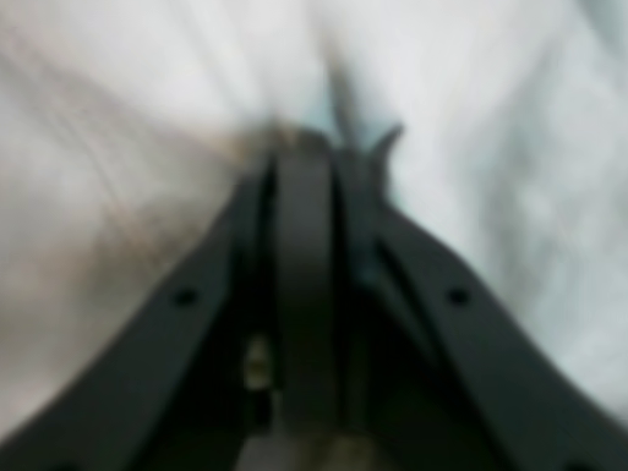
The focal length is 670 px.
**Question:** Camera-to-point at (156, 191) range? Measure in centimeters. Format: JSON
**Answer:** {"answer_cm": 12.3}

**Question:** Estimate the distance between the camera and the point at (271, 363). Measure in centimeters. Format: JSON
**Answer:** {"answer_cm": 9.9}

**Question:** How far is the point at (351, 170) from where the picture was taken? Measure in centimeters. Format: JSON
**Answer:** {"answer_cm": 11.4}

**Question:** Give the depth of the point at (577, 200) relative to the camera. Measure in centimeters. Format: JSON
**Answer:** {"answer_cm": 11.4}

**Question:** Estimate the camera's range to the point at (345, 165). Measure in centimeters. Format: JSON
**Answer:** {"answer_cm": 11.5}

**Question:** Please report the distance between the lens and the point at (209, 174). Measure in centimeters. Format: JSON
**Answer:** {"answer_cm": 12.2}

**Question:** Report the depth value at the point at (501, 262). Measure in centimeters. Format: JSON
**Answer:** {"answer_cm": 11.8}

